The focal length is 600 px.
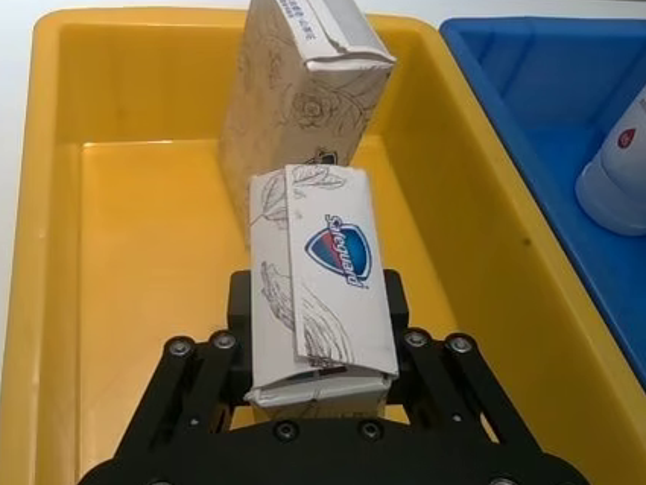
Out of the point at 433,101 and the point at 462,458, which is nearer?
the point at 462,458

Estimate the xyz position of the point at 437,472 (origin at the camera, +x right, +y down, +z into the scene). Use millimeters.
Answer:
(21, 43, 114)

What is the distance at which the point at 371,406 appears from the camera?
153mm

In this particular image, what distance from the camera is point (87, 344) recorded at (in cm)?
23.0

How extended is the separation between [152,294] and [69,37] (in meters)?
0.115

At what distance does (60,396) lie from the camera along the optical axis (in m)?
0.192

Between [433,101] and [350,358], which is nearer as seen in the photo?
[350,358]

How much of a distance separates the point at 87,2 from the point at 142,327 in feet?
0.694

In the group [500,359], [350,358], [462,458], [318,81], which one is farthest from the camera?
[500,359]

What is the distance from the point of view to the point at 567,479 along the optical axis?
115 millimetres

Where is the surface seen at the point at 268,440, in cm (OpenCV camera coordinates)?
(-1.1, 3.9, 11.8)

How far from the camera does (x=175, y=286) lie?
0.255 m

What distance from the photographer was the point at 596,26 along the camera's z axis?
0.322 m

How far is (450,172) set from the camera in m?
0.272

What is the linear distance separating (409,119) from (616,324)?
0.144m

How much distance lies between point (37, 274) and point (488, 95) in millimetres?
202

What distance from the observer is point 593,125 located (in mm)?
379

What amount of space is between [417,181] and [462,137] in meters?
0.045

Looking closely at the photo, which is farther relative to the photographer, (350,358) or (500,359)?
(500,359)

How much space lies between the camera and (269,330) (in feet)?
0.494

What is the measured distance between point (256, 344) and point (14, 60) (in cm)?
24.3

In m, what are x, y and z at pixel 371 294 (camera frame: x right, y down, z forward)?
(0.012, 0.013, 0.154)

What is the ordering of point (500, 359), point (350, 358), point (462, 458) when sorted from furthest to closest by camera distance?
point (500, 359) > point (350, 358) > point (462, 458)
